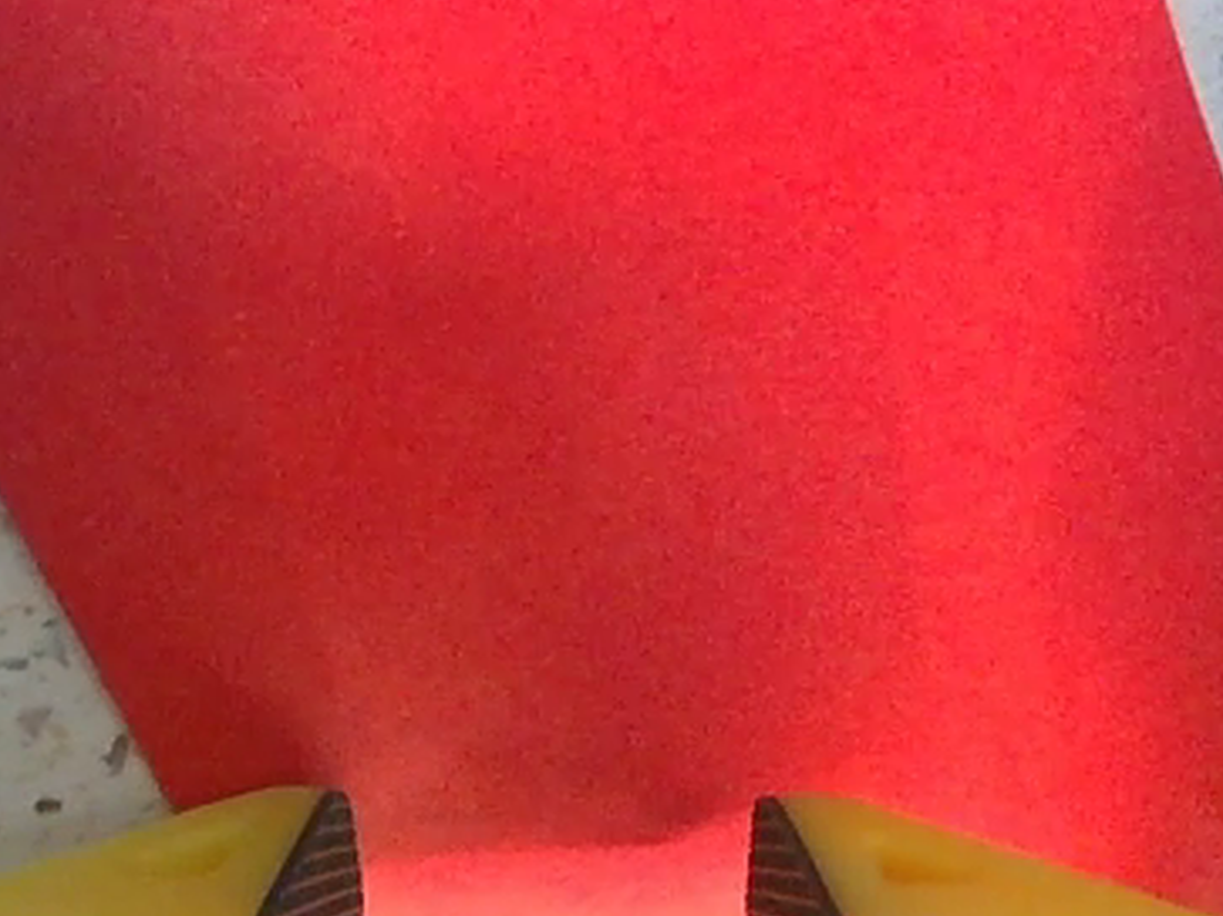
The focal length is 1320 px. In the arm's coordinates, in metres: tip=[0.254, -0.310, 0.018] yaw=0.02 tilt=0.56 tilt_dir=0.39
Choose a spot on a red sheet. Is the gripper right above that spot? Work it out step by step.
Red sheet: pixel (490, 102)
Spot straight below the gripper: (514, 814)
Gap right in the picture ≈ -0.001 m
Gap up in the picture ≈ 0.052 m
Picture right, in the arm's axes = (cos(yaw), sin(yaw)) = (cos(0.02), sin(0.02)) = (1.000, 0.020)
Picture up, in the arm's axes = (-sin(yaw), cos(yaw)) = (-0.020, 1.000)
Move = gap right × picture right + gap up × picture up = -0.001 × (1.000, 0.020) + 0.052 × (-0.020, 1.000) = (-0.002, 0.052) m
Goal = tip + move = (0.254, -0.310) + (-0.002, 0.052) = (0.252, -0.258) m
Distance to move = √((-0.002)² + 0.052²) = 0.052 m
Lined up (within 0.02 m)? 0.052 ≥ 0.02, so no
